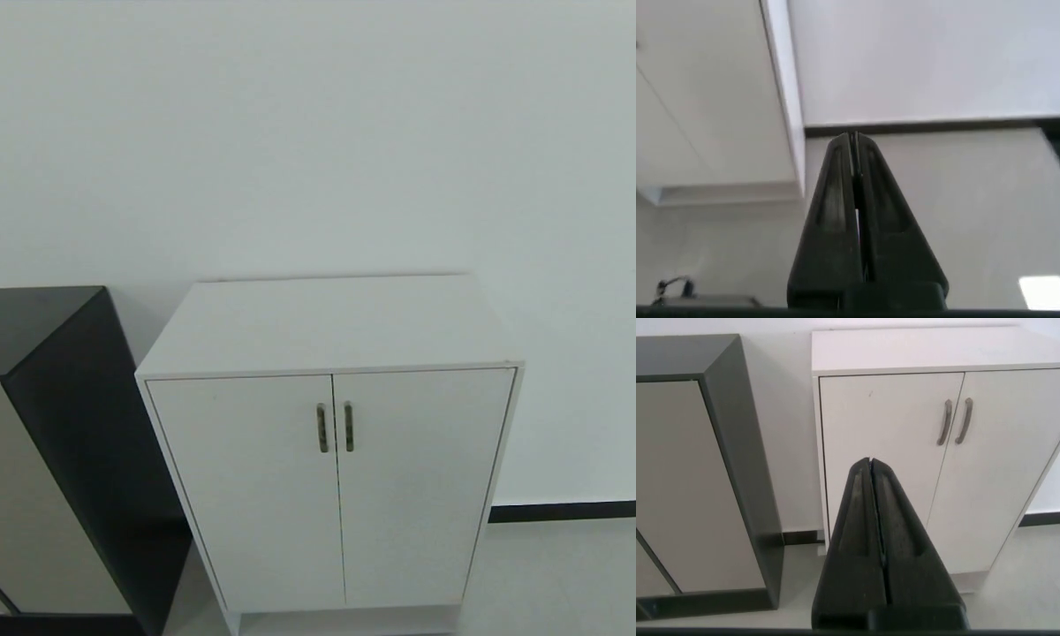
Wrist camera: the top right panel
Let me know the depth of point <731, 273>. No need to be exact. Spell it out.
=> One thousand fourteen millimetres
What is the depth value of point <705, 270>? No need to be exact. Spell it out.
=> One thousand ten millimetres
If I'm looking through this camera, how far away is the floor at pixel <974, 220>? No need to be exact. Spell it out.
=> One thousand one hundred forty-three millimetres
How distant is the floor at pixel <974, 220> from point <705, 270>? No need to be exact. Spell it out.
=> One thousand twenty-two millimetres
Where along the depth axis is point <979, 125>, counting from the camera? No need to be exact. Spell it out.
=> One thousand three hundred eighty-five millimetres
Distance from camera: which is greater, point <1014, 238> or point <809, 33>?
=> Point <1014, 238>
